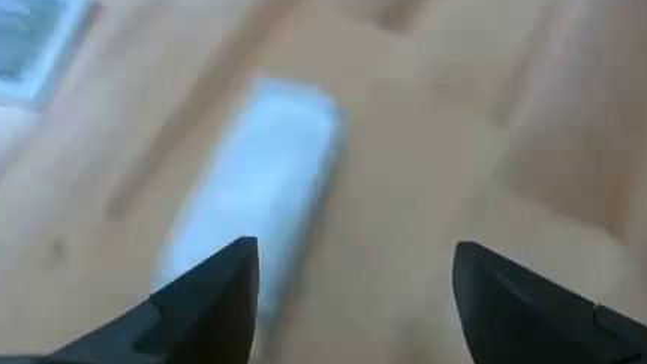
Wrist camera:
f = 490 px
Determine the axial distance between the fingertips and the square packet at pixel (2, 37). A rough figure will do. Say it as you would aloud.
nine centimetres
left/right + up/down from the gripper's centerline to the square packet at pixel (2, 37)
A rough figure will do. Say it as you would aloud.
left by thirteen centimetres, up by five centimetres
